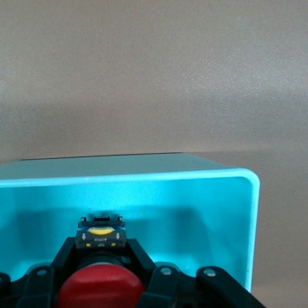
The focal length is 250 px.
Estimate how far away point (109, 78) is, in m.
0.159
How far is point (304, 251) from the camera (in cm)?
18.9
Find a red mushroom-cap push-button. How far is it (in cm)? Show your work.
Location: (99, 287)
Endpoints: (62, 285), (142, 285)
Apparent size = 142 - 62 = 80 px
Physical size ≈ 3.4 cm
Distance from the camera = focal length * physical size / apparent size = 250 * 3.4 / 80 = 10.6 cm
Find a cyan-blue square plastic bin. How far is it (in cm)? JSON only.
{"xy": [181, 205], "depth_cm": 17.5}
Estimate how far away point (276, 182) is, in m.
0.176
